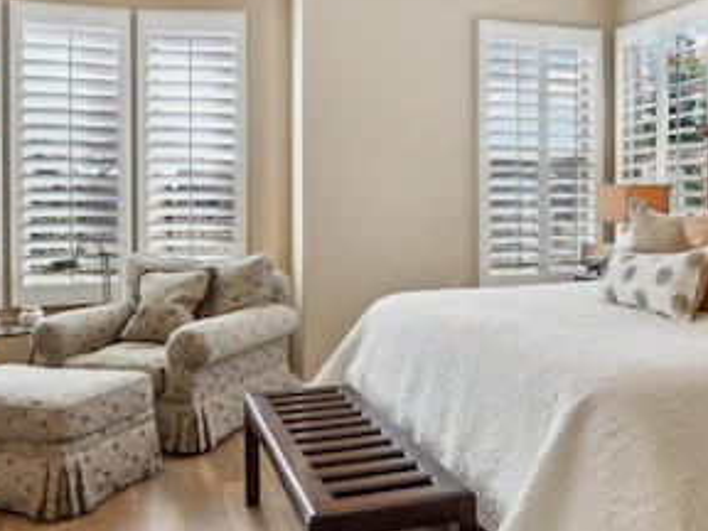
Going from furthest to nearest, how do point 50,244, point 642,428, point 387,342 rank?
point 50,244
point 387,342
point 642,428

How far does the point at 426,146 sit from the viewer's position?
4.96 metres

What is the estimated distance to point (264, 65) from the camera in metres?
5.05

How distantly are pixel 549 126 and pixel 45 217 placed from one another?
332cm

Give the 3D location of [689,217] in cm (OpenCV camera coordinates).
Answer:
(149, -21, 323)

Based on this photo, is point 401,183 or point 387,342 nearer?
point 387,342

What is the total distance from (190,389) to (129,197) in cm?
166

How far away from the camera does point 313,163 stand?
4749mm

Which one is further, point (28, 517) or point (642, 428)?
point (28, 517)

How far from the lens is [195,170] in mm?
5026

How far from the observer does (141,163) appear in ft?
16.4

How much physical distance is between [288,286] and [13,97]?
2.02 metres

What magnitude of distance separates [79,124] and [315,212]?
1.57 meters

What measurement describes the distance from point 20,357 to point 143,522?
7.38 feet

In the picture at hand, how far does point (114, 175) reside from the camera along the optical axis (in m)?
4.97

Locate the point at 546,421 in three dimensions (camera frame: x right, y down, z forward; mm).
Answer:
(517, 409, 2019)

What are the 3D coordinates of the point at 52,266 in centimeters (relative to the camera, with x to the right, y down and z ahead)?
(-181, -2, 489)

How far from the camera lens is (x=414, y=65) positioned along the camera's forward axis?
4.89m

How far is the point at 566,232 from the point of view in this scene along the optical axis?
5.26 meters

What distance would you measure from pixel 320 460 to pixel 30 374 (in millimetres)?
1724

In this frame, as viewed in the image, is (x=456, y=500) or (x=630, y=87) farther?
(x=630, y=87)

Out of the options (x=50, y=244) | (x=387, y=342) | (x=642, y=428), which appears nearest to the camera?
(x=642, y=428)

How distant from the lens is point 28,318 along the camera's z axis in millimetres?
4458
